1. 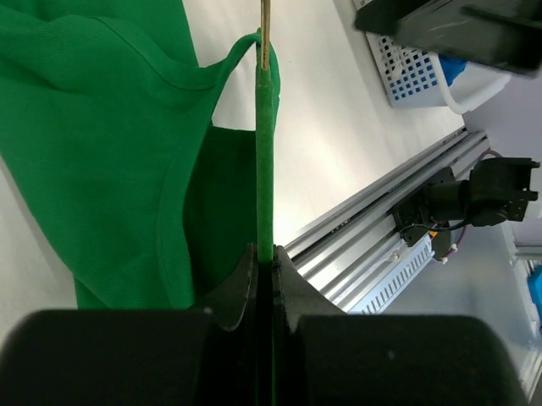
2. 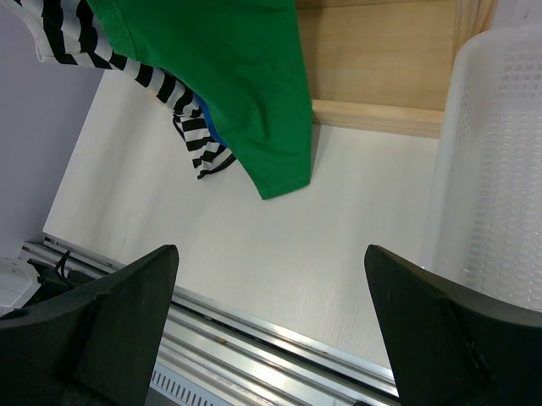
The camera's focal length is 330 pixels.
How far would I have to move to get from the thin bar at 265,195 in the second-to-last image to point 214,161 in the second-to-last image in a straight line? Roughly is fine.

0.20 meters.

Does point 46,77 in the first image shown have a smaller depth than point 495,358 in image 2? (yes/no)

No.

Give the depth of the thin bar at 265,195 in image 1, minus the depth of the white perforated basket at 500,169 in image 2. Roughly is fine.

-0.29 meters.

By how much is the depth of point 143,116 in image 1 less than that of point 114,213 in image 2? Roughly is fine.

0.41 meters.

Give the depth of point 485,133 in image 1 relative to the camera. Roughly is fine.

0.73 meters.

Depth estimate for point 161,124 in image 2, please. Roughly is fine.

0.69 meters.

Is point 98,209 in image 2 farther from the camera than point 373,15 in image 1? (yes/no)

Yes.

